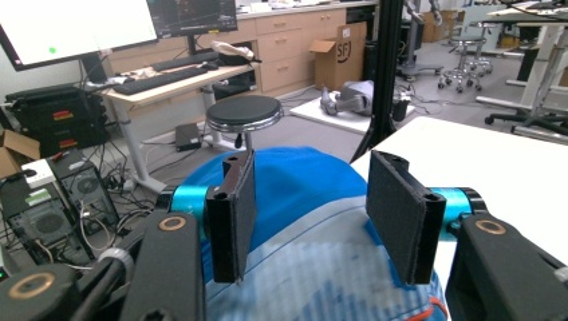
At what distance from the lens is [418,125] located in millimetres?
799

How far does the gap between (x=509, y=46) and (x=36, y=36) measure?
5416 mm

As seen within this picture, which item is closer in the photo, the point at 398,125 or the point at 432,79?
the point at 398,125

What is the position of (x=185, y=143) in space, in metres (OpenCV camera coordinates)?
(-0.733, -0.124, 2.155)

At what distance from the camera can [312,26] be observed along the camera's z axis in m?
3.105

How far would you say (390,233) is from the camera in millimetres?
88

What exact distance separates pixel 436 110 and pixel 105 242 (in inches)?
101.88

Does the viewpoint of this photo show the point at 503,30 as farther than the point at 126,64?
Yes

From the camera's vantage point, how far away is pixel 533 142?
2.133 feet

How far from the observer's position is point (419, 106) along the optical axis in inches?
103.62

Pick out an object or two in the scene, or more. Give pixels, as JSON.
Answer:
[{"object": "cap", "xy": [295, 221]}]

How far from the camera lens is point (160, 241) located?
0.061 meters

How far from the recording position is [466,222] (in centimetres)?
6.7

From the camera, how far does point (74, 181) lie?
128.4cm

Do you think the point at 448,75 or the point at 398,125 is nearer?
the point at 398,125

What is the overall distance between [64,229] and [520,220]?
56.25 inches

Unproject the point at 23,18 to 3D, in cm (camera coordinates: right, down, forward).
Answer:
(-97.6, -53.4, 108.3)

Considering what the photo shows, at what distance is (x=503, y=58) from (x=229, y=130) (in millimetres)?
4533
